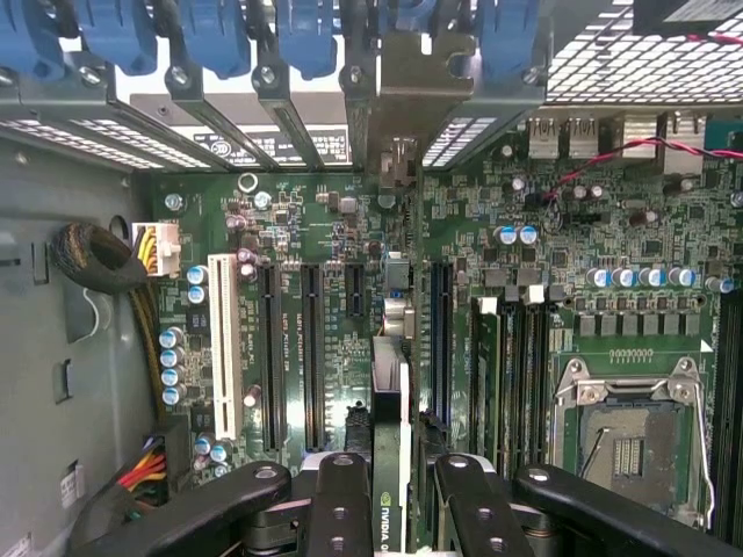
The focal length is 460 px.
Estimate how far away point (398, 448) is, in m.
0.128
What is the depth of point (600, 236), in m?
0.219
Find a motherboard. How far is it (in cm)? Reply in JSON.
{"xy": [548, 302], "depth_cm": 20.6}
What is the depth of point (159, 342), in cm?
21.8
